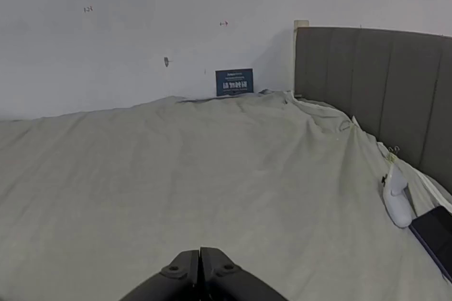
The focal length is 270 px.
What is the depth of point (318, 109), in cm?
81.4
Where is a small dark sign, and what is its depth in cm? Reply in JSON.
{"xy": [231, 80], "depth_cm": 125.8}
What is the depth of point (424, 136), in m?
0.436
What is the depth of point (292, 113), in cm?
83.5
